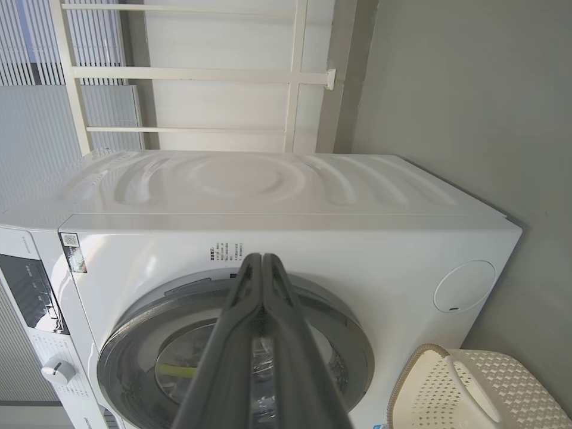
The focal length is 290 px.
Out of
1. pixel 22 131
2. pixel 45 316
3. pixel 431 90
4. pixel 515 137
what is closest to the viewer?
pixel 45 316

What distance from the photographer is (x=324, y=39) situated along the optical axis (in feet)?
3.567

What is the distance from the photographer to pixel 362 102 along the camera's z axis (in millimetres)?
1071

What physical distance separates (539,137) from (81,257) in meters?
0.672

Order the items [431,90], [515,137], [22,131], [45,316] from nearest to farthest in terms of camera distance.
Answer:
[45,316] < [515,137] < [431,90] < [22,131]

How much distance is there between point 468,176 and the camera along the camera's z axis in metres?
0.593

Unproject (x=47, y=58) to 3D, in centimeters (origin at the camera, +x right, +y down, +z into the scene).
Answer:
(-84.2, -55.7, 91.7)

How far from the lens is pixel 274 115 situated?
3.713 feet

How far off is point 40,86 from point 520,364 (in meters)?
1.491

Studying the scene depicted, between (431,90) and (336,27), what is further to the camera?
(336,27)

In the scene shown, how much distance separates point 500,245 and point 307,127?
88.3 centimetres

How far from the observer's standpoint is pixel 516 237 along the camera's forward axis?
0.467 meters

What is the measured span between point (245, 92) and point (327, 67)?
1.090 ft

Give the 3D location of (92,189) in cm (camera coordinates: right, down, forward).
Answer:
(-31.1, -4.1, 43.4)

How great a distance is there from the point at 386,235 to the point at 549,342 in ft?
0.966

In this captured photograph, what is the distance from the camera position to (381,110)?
939 mm

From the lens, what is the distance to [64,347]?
0.409m

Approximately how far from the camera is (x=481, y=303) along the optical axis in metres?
0.528

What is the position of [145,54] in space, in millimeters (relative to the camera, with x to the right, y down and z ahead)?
(-491, -562, 957)

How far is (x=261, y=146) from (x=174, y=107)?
365mm

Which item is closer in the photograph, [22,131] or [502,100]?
[502,100]

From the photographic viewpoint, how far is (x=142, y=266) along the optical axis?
37.5cm

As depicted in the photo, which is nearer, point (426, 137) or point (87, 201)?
point (87, 201)
